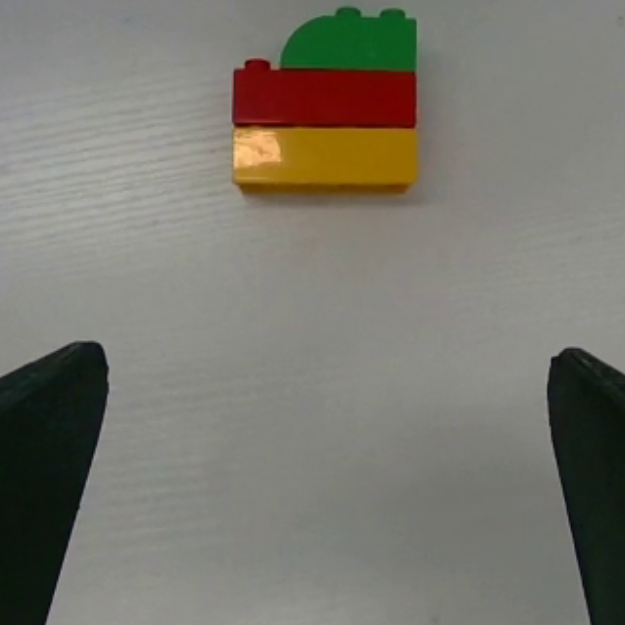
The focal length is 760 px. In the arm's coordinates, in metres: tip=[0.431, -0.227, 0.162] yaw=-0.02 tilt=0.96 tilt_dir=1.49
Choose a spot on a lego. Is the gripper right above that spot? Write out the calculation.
Lego: at (271, 98)
Going straight down, the gripper lands at: (301, 348)
Offset right in the image ~ -0.012 m
Offset up in the image ~ 0.087 m
Image right, in the arm's axes = (cos(yaw), sin(yaw)) = (cos(-0.02), sin(-0.02)) = (1.000, -0.020)
Image up, in the arm's axes = (-sin(yaw), cos(yaw)) = (0.020, 1.000)
Move = offset right * image right + offset up * image up = -0.012 * (1.000, -0.020) + 0.087 * (0.020, 1.000) = (-0.010, 0.087) m
New position = tip + move = (0.431, -0.227) + (-0.010, 0.087) = (0.421, -0.140) m
Distance to move = sqrt((-0.010)**2 + 0.087**2) = 0.088 m
Lined up (within 0.02 m)? 0.088 >= 0.02, so no
